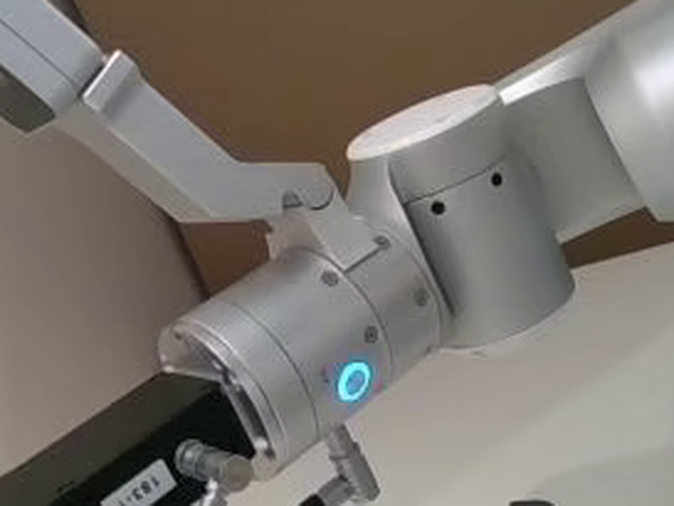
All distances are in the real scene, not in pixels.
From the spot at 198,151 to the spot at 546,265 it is 12.6 centimeters.
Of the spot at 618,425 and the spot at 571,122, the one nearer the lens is the spot at 571,122.
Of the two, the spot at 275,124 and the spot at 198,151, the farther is the spot at 275,124.
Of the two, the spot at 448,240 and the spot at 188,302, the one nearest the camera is the spot at 448,240.
